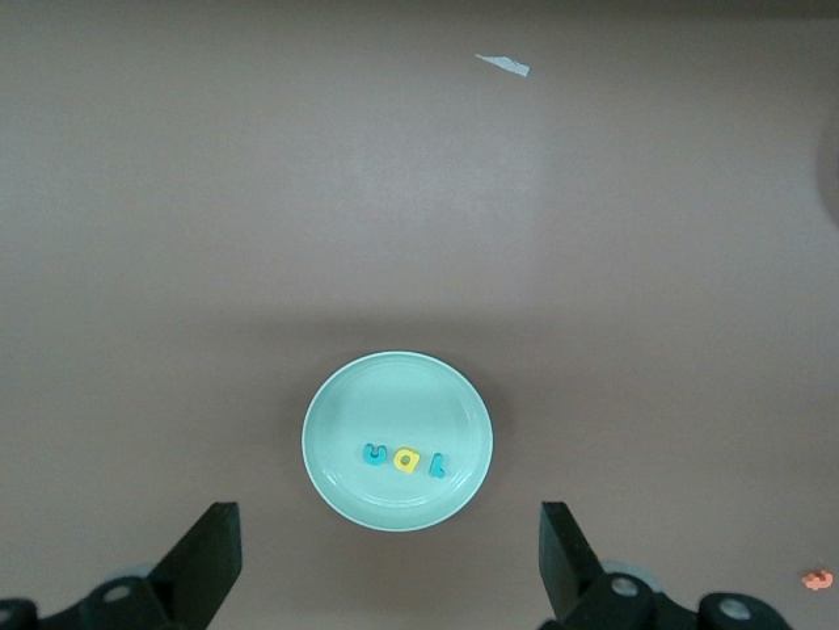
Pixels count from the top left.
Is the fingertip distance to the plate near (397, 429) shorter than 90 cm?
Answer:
yes
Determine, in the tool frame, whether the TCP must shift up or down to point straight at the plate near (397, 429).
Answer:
down
